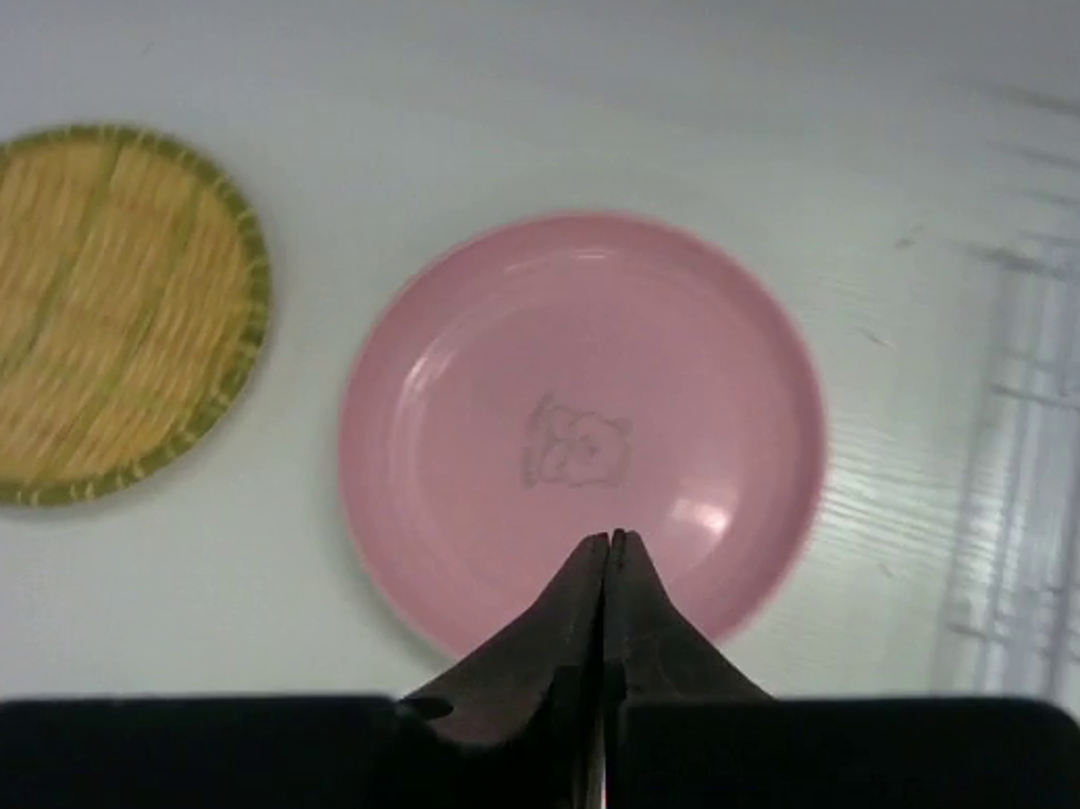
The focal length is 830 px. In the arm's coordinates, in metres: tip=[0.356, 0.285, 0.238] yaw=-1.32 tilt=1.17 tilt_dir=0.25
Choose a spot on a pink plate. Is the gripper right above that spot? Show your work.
Pink plate: pixel (575, 392)
Spot straight below the gripper: (635, 634)
Gap right in the image: about -0.026 m
Gap up in the image: about 0.105 m
Image right, in the arm's axes = (cos(yaw), sin(yaw)) = (cos(-1.32), sin(-1.32)) = (0.248, -0.969)
Image up, in the arm's axes = (-sin(yaw), cos(yaw)) = (0.969, 0.248)
Move = gap right * image right + gap up * image up = -0.026 * (0.248, -0.969) + 0.105 * (0.969, 0.248) = (0.095, 0.051) m
Goal = tip + move = (0.356, 0.285) + (0.095, 0.051) = (0.451, 0.336) m
Distance to move = sqrt(0.095^2 + 0.051^2) = 0.108 m
Lined up (within 0.02 m)? 0.108 >= 0.02, so no
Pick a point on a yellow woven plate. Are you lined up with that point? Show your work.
Yellow woven plate: pixel (88, 317)
Spot straight below the gripper: (635, 634)
Gap right in the image: about -0.245 m
Gap up in the image: about 0.140 m
Image right, in the arm's axes = (cos(yaw), sin(yaw)) = (cos(-1.32), sin(-1.32)) = (0.248, -0.969)
Image up, in the arm's axes = (-sin(yaw), cos(yaw)) = (0.969, 0.248)
Move = gap right * image right + gap up * image up = -0.245 * (0.248, -0.969) + 0.140 * (0.969, 0.248) = (0.075, 0.272) m
Goal = tip + move = (0.356, 0.285) + (0.075, 0.272) = (0.431, 0.557) m
Distance to move = sqrt(0.075^2 + 0.272^2) = 0.282 m
Lined up (within 0.02 m)? 0.282 >= 0.02, so no
